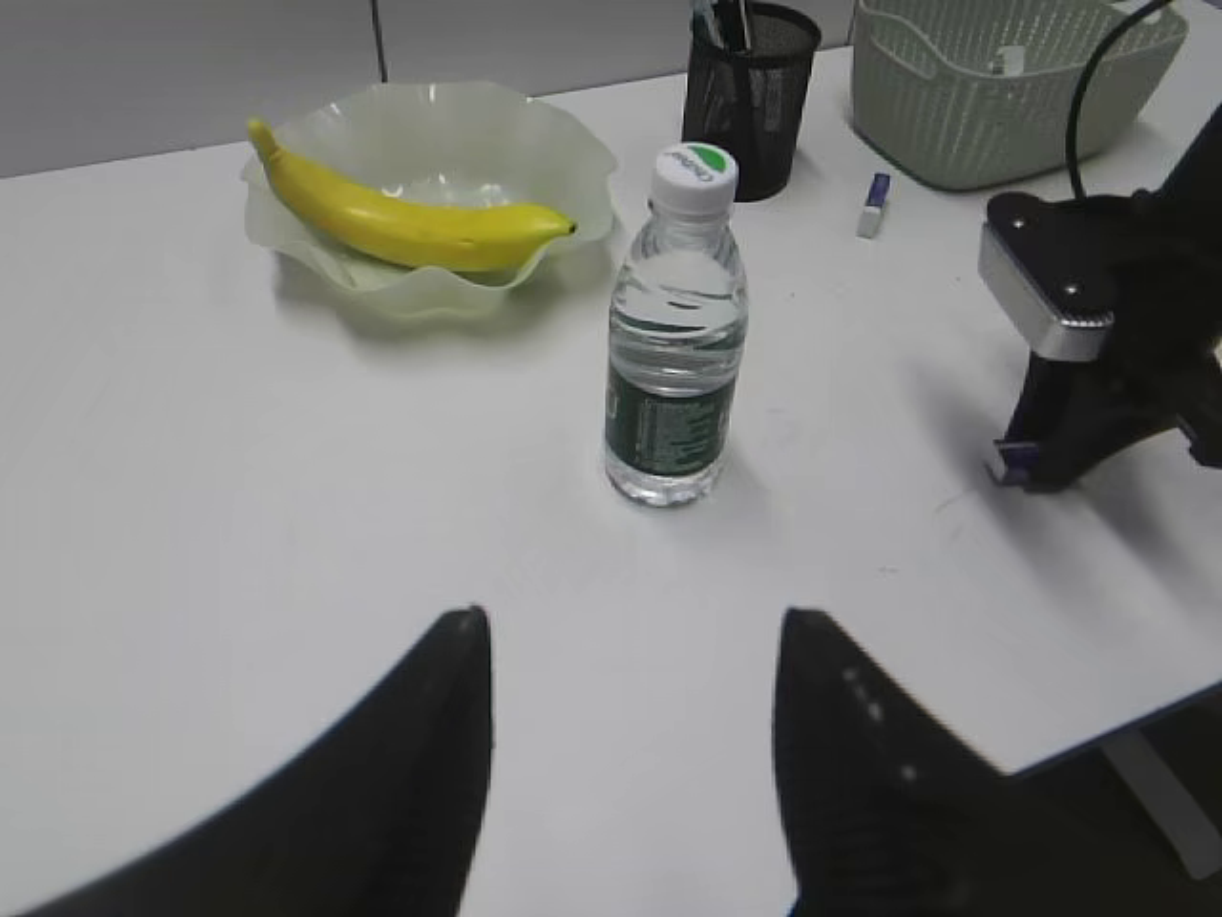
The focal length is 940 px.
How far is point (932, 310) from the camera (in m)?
0.563
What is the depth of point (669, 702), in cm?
38.5
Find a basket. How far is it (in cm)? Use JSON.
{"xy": [965, 85], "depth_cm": 58.5}
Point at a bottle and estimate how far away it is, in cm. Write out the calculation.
Position in the image: (680, 287)
Edges: (609, 321), (745, 327)
Size in pixels = sqrt((745 - 609)^2 + (327 - 321)^2) = 136 px
Real size ≈ 5.6 cm
Distance from the camera = focal length * real size / size in pixels = 940 * 5.6 / 136 = 38.7 cm
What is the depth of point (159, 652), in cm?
39.1
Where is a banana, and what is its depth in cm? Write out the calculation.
Position in the image: (409, 234)
Edges: (266, 173), (531, 253)
Size in pixels = sqrt((531 - 266)^2 + (253 - 173)^2) = 277 px
Real size ≈ 15.9 cm
Distance from the camera = focal length * real size / size in pixels = 940 * 15.9 / 277 = 54.0 cm
